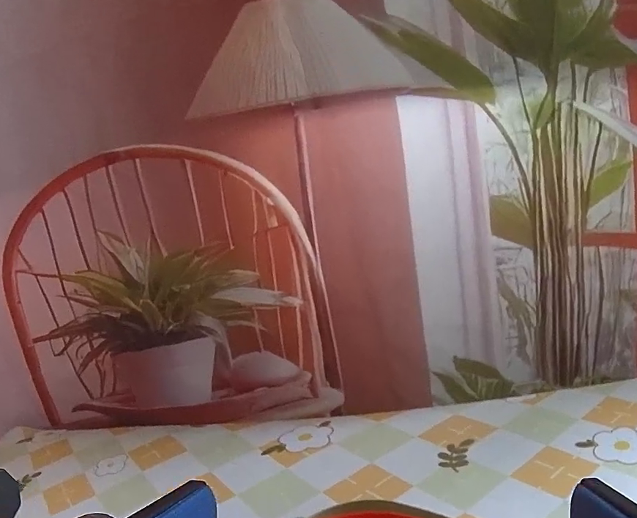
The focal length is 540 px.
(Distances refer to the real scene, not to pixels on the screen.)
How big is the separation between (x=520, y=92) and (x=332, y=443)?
45.0 cm

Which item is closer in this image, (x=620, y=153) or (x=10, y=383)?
(x=620, y=153)

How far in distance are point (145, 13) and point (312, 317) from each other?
0.42 m

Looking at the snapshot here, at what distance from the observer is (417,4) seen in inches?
22.37

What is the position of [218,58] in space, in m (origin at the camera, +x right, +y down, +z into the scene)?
(-0.115, -0.224, 0.577)

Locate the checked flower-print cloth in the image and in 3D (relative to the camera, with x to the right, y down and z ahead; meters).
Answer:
(493, 453), at (0.158, 0.174, 0.455)

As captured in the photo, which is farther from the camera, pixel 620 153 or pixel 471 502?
pixel 620 153

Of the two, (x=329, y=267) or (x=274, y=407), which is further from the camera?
(x=274, y=407)

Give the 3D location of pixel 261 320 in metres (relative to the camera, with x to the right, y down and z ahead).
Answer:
(-0.072, 0.076, 0.683)

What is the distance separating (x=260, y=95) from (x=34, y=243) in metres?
0.33

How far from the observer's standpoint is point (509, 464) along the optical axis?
17.11 inches

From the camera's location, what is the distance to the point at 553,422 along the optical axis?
1.585 ft

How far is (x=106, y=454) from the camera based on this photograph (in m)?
0.59

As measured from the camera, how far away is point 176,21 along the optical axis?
56.3 cm

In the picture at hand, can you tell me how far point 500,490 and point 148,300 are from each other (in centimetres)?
47.4

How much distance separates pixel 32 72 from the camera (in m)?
0.57

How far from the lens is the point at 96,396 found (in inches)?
28.36

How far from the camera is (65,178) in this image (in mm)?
606
